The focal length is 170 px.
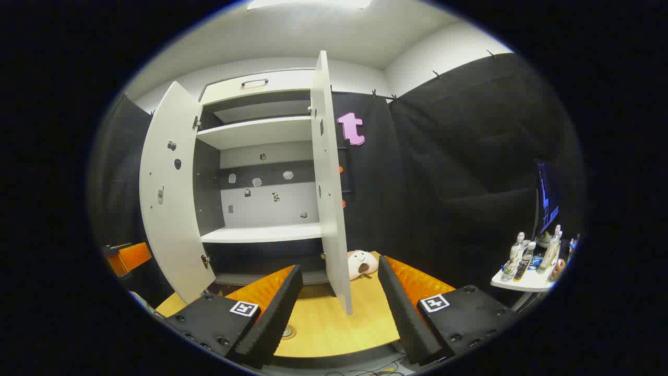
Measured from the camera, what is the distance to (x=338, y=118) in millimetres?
1045

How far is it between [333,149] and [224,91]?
62.0cm

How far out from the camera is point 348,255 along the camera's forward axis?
77.5 cm

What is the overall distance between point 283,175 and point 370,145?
63.8 centimetres

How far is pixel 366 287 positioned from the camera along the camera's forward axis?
2.151 feet

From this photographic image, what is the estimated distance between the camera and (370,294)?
593 millimetres

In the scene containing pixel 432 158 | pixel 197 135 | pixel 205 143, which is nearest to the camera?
pixel 197 135

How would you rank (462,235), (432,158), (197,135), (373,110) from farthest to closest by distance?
(373,110) > (432,158) > (462,235) > (197,135)

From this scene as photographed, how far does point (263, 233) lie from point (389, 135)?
1.09 m

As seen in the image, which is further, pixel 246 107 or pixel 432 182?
pixel 432 182

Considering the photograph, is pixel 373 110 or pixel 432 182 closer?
pixel 432 182

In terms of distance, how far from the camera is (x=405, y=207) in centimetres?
113.6

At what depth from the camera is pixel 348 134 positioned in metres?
1.05

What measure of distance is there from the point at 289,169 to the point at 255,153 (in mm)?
205

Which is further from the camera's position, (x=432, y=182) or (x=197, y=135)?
(x=432, y=182)

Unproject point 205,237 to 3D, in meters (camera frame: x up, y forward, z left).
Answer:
(-0.194, 0.467, 0.483)

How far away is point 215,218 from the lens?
0.62 metres

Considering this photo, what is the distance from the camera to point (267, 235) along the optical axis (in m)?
0.53

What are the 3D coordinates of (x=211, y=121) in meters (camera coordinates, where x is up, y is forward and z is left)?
(0.360, 0.541, 0.556)

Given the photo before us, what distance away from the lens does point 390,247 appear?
111.2 centimetres

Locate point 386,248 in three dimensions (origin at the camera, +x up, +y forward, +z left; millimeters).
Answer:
(-466, 1108, -381)

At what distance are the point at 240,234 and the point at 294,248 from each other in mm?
347

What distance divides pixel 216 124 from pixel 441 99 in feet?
4.42
